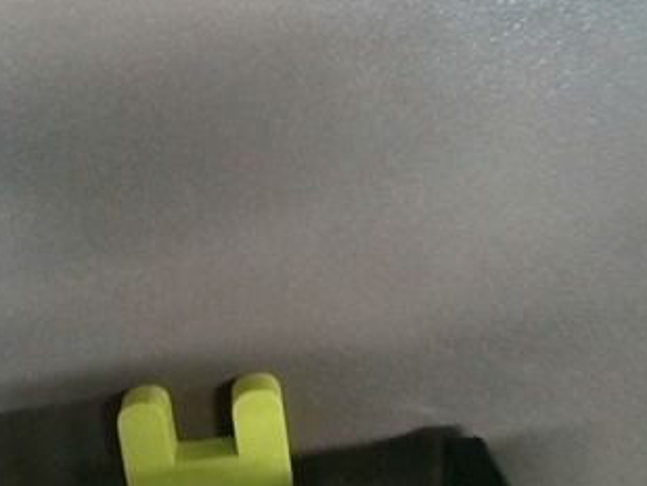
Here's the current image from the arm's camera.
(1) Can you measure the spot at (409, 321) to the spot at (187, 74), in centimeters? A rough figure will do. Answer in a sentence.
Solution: The distance of the spot at (409, 321) from the spot at (187, 74) is about 6 centimeters.
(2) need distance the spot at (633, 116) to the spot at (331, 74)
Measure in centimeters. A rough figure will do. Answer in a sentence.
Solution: The real-world distance between the spot at (633, 116) and the spot at (331, 74) is approximately 5 centimeters.
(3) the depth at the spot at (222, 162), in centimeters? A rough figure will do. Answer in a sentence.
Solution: The estimated depth of the spot at (222, 162) from the camera is 14 centimeters.
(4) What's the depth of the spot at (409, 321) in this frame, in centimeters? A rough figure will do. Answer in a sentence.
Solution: From the look of it, the spot at (409, 321) is 15 centimeters from the camera.
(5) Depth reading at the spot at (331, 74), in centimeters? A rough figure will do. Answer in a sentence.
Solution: Relative to the camera, the spot at (331, 74) sits at a depth of 14 centimeters.
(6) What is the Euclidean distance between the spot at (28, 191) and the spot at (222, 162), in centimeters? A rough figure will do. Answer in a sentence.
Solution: The real-world distance between the spot at (28, 191) and the spot at (222, 162) is approximately 4 centimeters.
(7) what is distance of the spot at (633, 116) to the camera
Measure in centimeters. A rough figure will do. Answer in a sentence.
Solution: Relative to the camera, the spot at (633, 116) sits at a depth of 14 centimeters.
